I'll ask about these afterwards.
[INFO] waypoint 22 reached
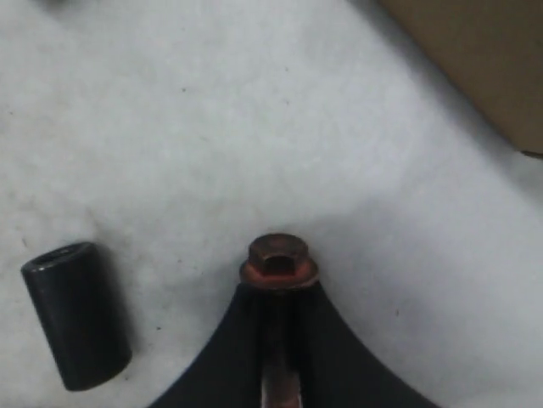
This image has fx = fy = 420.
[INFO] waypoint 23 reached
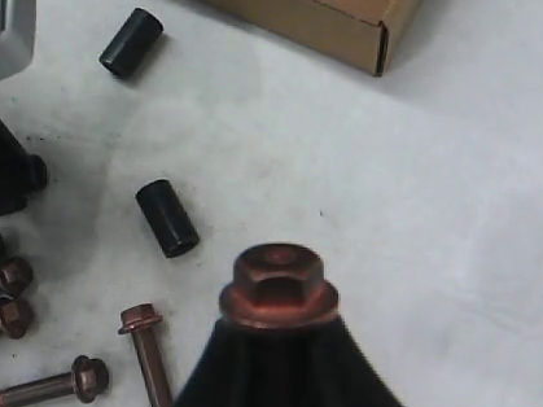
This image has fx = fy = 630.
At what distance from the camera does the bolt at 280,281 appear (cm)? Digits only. 10.0
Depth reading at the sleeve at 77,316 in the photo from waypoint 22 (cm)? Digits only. 9.9
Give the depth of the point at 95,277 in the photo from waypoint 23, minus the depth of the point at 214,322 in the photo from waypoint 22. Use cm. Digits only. 18.0
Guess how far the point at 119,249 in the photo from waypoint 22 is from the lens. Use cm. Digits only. 10.7
